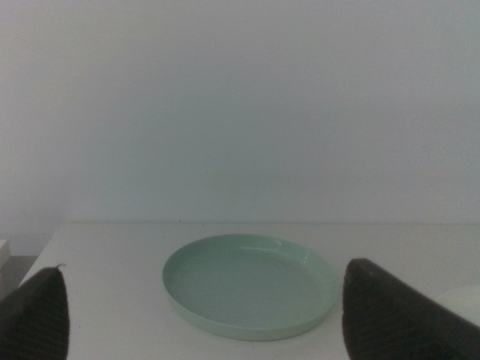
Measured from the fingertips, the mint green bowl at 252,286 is 39.4 centimeters away.
